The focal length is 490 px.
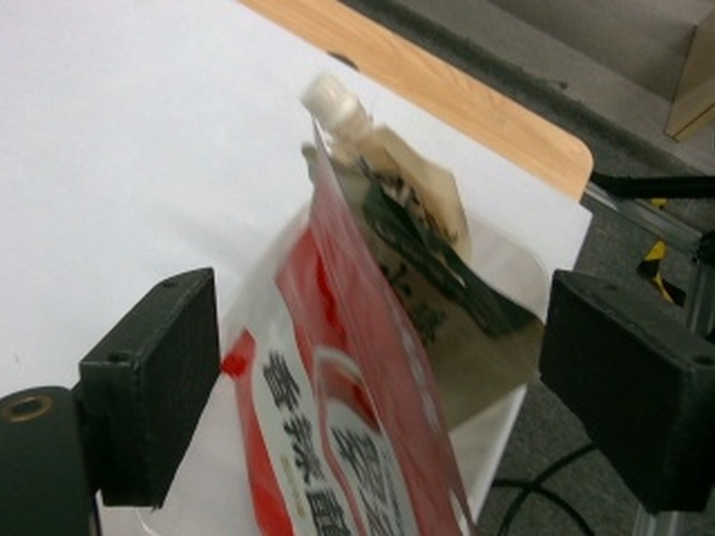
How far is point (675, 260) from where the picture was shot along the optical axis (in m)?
1.247

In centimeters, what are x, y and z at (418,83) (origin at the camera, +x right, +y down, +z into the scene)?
(5.7, -17.2, 45.4)

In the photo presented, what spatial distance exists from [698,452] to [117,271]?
0.308 metres

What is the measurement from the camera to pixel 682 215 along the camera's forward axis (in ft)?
4.258

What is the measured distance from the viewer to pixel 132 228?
31.6cm

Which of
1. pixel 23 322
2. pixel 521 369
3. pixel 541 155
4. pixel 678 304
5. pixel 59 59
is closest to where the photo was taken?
pixel 521 369

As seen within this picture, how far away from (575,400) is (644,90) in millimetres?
1687

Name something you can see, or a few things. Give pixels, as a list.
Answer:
- spouted pouch (392, 190)

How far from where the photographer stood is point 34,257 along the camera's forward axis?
0.964 ft

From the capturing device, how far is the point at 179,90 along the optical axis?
0.369 metres

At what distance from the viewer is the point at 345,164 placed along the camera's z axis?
19.8 cm

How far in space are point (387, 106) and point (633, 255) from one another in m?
1.050

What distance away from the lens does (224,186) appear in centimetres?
34.3

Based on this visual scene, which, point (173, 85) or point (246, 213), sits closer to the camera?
point (246, 213)

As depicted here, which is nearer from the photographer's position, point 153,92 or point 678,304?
point 153,92

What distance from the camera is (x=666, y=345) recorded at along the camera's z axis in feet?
0.240

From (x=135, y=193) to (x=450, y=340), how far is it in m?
0.235

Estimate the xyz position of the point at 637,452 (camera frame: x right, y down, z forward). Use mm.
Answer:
(44, 29, 77)
